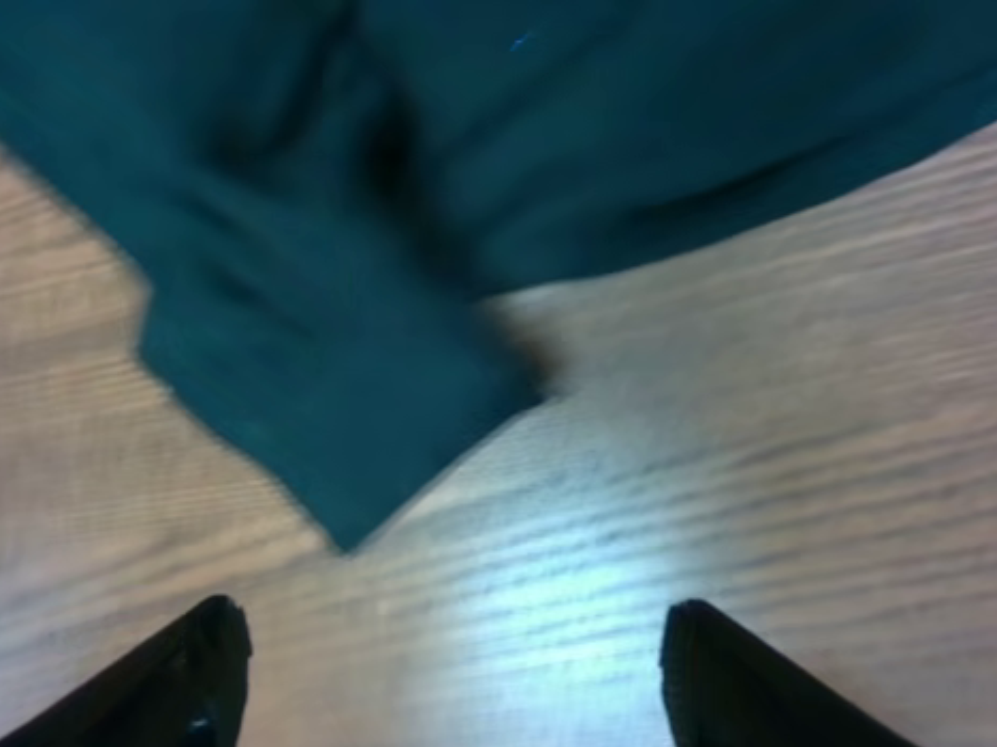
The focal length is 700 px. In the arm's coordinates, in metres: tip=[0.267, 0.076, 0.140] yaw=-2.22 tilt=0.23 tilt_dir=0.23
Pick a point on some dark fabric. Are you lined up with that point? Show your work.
Dark fabric: at (357, 163)
Spot straight below the gripper: (532, 362)
Error right in the picture ≈ -0.060 m
Error up in the picture ≈ 0.065 m
Picture right, in the arm's axes = (cos(yaw), sin(yaw)) = (cos(-2.22), sin(-2.22)) = (-0.605, -0.797)
Picture up, in the arm's axes = (-sin(yaw), cos(yaw)) = (0.797, -0.605)
Move = error right · picture right + error up · picture up = -0.060 · (-0.605, -0.797) + 0.065 · (0.797, -0.605) = (0.088, 0.008) m
Goal = tip + move = (0.267, 0.076) + (0.088, 0.008) = (0.355, 0.084) m
Distance to move = √(0.088² + 0.008²) = 0.088 m
Lined up (within 0.02 m)? 0.088 ≥ 0.02, so no
